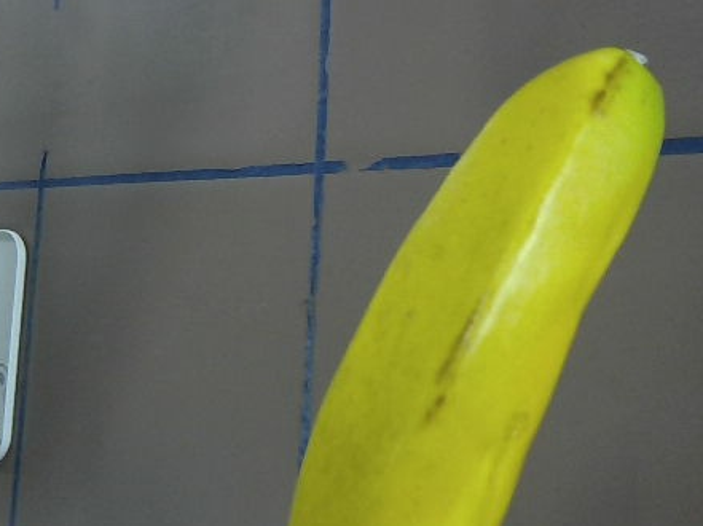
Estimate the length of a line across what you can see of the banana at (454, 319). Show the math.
Physical size ≈ 3.2 cm
Endpoints: (380, 287), (561, 365)
Size in pixels = √((561 - 380)² + (365 - 287)²) = 197 px
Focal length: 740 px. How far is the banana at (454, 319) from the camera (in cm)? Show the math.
Depth = focal length × physical size / size in pixels = 740 × 3.2 / 197 = 12.0 cm
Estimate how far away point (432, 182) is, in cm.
53.8
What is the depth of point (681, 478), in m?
0.420
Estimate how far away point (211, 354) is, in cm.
65.5
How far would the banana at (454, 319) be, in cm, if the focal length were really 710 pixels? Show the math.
Depth = focal length × physical size / size in pixels = 710 × 3.2 / 197 = 11.5 cm
